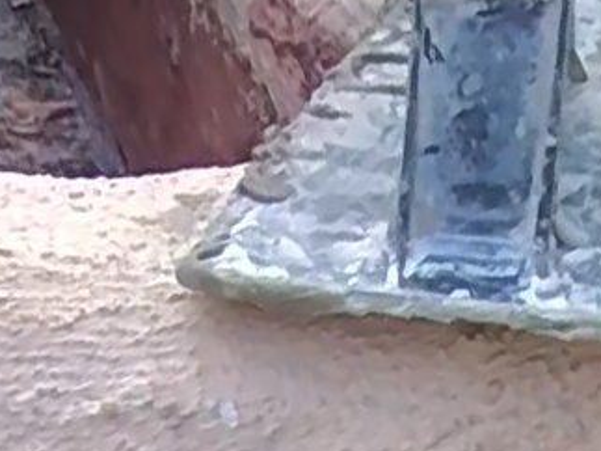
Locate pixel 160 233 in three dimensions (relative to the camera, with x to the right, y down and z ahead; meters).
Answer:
(-0.032, 0.002, 0.285)

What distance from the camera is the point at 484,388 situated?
0.27 m

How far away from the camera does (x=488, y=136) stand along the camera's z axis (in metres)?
0.27

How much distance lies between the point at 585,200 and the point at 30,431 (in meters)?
0.14

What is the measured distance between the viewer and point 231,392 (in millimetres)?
258

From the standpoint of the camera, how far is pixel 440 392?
0.26 m

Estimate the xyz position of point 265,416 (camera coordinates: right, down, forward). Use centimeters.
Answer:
(-0.7, 3.9, 25.7)

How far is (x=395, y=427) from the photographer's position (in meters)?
0.26

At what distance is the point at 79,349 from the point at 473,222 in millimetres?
87

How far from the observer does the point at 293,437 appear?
0.848 feet

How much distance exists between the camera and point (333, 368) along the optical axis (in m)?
0.26

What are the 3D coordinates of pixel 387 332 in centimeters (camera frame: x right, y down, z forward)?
(1.8, 2.2, 26.6)

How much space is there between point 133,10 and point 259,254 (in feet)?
2.80

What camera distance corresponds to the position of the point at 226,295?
0.26 m

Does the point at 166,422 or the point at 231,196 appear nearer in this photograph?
the point at 166,422

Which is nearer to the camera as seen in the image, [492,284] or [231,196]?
[492,284]

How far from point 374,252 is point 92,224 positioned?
67 mm

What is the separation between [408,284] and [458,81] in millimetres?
46

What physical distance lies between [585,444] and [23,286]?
4.84 inches

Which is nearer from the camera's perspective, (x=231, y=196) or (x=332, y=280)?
(x=332, y=280)

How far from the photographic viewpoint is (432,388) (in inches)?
10.41
